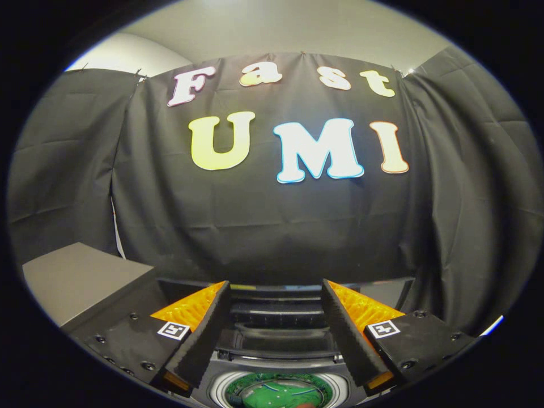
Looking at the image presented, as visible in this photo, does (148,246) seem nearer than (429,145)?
No

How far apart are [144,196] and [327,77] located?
119.8cm

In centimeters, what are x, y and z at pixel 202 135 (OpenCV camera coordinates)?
(-34.2, -38.2, 80.3)

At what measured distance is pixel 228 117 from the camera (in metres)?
0.800

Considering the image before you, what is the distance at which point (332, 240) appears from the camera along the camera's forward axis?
71.8 centimetres

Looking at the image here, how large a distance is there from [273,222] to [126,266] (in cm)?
58.3

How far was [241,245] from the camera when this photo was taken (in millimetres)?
766

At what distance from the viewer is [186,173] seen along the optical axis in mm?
800

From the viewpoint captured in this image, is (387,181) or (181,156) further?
(181,156)

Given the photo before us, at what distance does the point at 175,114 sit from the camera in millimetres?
799

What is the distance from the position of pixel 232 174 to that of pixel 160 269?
26.54 inches

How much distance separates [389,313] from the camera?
0.074 metres

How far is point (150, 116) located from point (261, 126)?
2.204 feet

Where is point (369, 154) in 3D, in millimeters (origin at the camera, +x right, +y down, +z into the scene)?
(426, -257, 715)

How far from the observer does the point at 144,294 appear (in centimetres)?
20.6

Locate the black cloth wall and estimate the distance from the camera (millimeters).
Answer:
(274,226), 750 millimeters

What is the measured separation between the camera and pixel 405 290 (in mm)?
168
